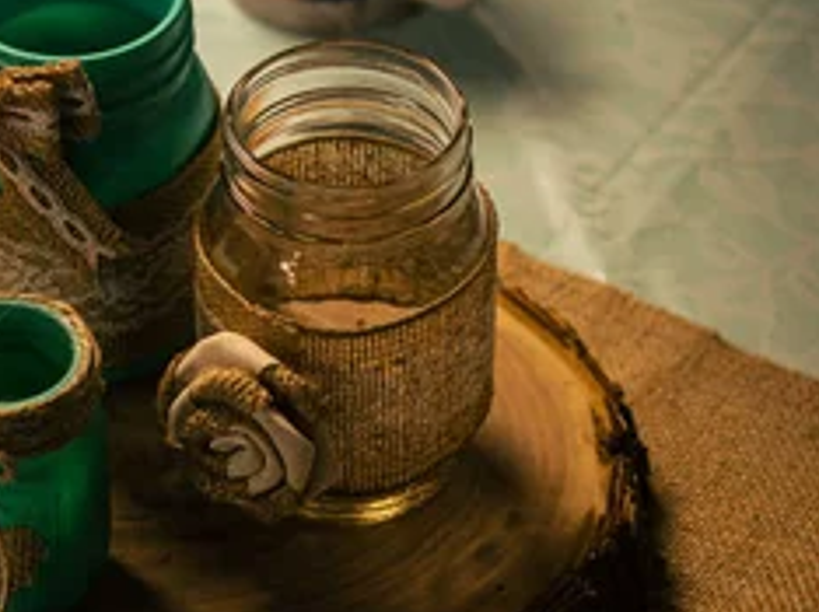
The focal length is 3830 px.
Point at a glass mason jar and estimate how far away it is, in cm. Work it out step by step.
Location: (358, 264)
Edge pixels: (320, 43), (400, 512)
Apparent size = √((400 - 320)² + (512 - 43)²) = 476 px
True size ≈ 13.5 cm
Distance = focal length × true size / apparent size = 3830 × 13.5 / 476 = 108.6 cm
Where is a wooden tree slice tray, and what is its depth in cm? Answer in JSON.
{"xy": [176, 596], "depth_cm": 109.6}
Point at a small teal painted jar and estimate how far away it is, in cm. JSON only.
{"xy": [71, 134], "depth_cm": 108.0}
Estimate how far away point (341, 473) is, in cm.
109.7
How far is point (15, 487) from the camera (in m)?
1.05
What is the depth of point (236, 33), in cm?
135.1
